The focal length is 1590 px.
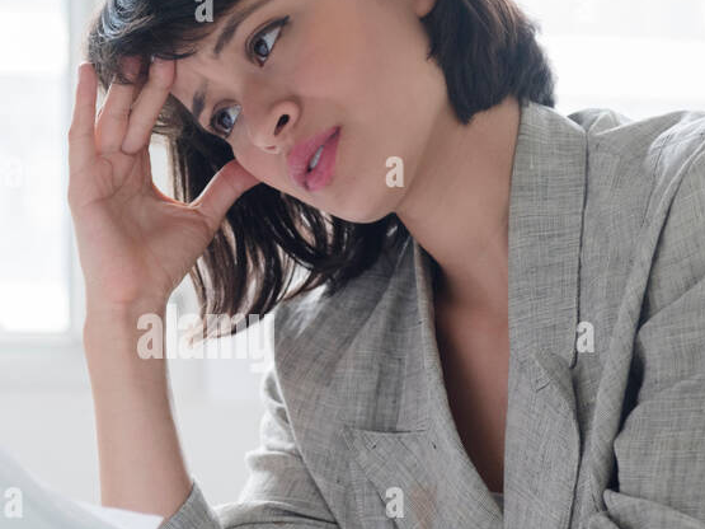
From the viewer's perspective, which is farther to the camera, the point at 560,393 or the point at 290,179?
the point at 290,179

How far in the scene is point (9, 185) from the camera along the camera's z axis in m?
2.61

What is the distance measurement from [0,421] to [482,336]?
1416 mm

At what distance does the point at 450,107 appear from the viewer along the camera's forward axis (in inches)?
49.4

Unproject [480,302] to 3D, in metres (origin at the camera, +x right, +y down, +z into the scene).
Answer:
(0.10, 0.03, 1.24)

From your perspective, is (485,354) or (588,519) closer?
(588,519)

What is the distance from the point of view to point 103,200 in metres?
1.33

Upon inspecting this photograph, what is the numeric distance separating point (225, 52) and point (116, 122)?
17 centimetres

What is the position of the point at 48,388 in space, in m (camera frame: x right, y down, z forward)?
(-0.48, 0.20, 2.51)

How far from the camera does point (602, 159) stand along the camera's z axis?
43.5 inches

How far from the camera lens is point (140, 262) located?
1.30m

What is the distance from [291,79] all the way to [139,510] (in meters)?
0.34

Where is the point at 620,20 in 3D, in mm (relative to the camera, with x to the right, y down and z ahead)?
(489, -444, 3037)

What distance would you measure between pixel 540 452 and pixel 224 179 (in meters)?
0.47

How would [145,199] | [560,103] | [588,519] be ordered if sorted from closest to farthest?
1. [588,519]
2. [145,199]
3. [560,103]

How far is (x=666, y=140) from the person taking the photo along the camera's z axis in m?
1.09

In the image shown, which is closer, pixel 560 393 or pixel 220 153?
pixel 560 393

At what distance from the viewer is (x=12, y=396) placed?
2478 mm

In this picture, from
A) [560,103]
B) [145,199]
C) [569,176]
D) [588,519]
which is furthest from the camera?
[560,103]

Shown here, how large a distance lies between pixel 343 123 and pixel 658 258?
0.31m

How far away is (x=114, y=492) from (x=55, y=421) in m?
1.37

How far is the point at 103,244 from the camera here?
1.30m

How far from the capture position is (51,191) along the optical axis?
2.63 m
